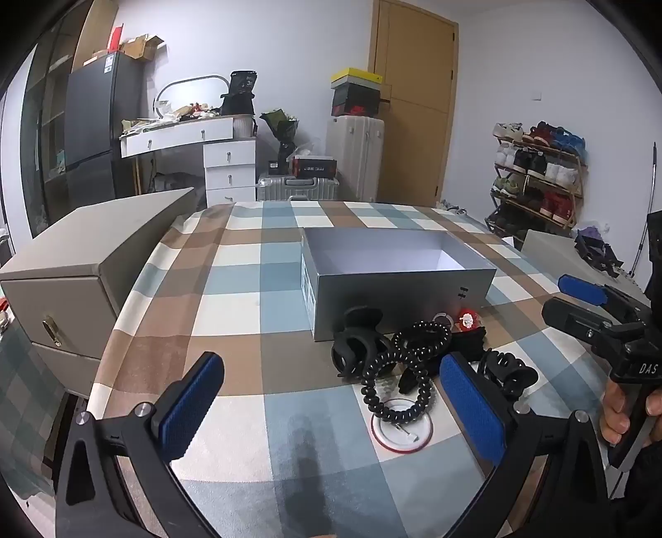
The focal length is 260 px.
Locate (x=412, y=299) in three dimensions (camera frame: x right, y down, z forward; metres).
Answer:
(0.070, 0.014, 0.213)

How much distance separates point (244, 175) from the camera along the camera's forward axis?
4.781 feet

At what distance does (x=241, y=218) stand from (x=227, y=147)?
3.990 feet

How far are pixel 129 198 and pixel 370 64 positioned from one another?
2103 mm

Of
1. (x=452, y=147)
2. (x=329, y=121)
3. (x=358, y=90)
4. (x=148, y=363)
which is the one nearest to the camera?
(x=148, y=363)

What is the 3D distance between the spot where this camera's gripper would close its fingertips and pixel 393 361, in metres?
0.064

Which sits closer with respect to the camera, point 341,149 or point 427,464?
point 427,464

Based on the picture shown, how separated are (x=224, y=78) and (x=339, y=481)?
2.172m

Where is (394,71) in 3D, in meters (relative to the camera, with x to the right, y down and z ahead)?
(0.540, -1.820, 1.581)

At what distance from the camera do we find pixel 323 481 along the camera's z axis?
11.2cm

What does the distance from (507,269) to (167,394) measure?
49.1cm

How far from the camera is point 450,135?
1.992m

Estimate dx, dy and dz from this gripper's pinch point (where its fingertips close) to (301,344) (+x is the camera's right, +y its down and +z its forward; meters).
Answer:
(-0.025, 0.016, 0.076)

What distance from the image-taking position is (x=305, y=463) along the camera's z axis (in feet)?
0.399

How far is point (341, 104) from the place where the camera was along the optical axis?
1463 millimetres

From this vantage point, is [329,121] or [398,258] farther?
[329,121]

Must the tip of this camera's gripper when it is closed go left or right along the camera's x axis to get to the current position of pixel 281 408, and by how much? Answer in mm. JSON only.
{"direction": "left", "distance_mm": 33}

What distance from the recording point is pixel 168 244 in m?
0.334

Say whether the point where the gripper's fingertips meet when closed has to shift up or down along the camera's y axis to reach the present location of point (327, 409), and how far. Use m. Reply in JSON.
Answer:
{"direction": "down", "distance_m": 0.051}

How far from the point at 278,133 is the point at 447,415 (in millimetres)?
1886

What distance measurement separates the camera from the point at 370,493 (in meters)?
0.107

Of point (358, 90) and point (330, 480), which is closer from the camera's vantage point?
point (330, 480)

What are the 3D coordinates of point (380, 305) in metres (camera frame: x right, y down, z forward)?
(0.040, 0.018, 0.208)

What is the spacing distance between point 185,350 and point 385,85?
234.4 cm

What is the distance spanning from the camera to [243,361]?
183 millimetres

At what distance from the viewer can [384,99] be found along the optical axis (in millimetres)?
1719

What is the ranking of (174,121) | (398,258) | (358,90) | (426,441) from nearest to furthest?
(426,441), (398,258), (174,121), (358,90)
